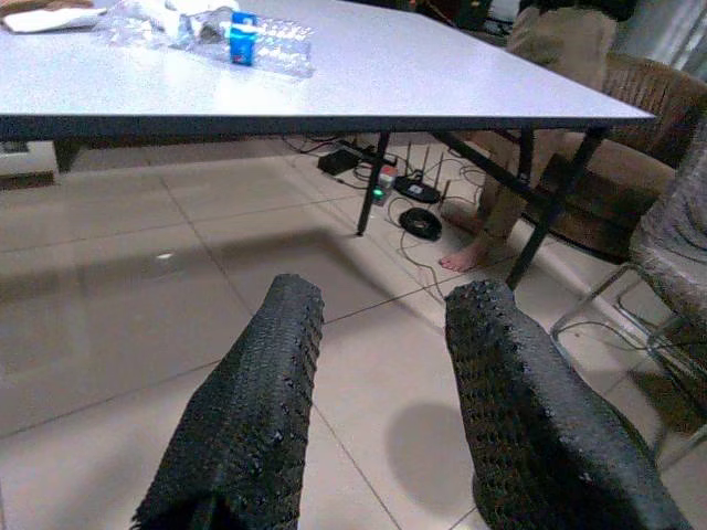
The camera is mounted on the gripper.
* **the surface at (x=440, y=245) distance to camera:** 1.52 m
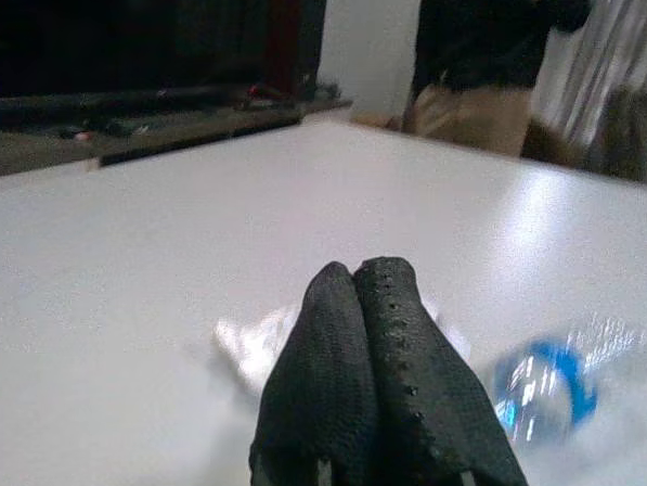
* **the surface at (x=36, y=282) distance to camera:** 0.34 m
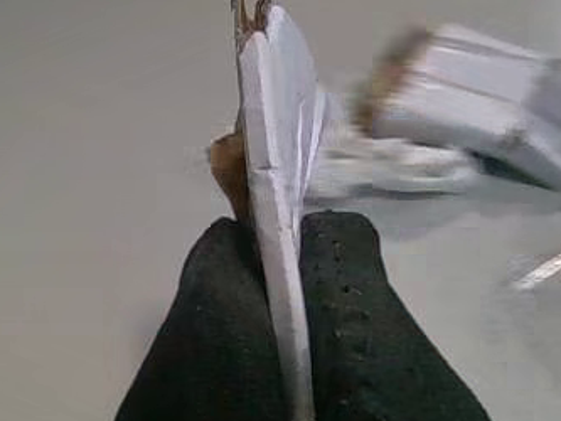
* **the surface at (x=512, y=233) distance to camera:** 0.28 m
